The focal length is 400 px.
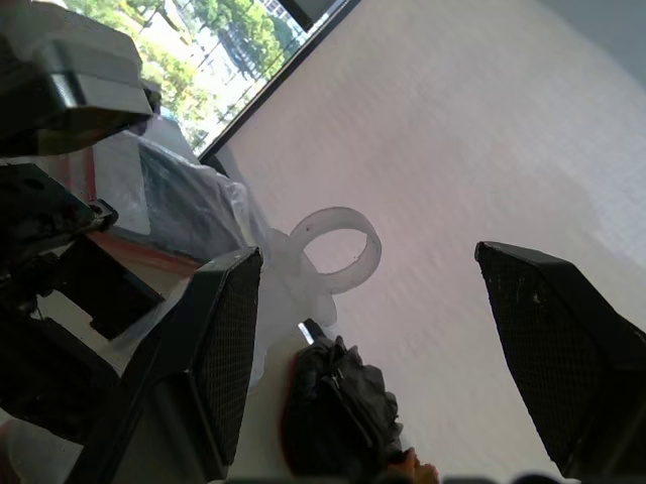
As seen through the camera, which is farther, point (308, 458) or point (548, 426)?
point (308, 458)

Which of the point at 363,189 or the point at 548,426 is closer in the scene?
the point at 548,426

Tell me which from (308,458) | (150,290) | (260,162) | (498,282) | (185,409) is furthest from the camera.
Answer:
(260,162)

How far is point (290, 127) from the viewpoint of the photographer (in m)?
0.947

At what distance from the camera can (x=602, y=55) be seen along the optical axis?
0.648 m

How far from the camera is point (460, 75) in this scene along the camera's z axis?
75.4 centimetres

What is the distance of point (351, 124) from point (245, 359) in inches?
32.71

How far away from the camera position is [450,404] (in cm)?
70.5

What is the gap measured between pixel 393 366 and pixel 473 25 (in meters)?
0.664

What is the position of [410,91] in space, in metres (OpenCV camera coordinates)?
(0.185, -0.300, 0.803)

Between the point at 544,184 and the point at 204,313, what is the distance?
0.738 metres

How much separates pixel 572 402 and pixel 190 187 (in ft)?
1.715

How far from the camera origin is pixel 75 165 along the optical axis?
0.417 m

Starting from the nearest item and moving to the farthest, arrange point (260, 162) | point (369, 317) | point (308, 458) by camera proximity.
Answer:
point (308, 458) → point (369, 317) → point (260, 162)

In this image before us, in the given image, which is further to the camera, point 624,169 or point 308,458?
point 624,169

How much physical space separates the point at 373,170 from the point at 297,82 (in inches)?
12.22

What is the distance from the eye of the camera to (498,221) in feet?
2.312

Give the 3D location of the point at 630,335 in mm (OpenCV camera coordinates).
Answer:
(49, 15, 62)

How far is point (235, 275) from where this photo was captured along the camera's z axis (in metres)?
0.082

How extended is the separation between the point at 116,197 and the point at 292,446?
329 mm

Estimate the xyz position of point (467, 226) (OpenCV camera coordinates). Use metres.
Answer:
(0.272, -0.024, 0.728)

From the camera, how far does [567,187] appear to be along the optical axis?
25.97 inches

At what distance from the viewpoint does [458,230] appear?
73.5cm
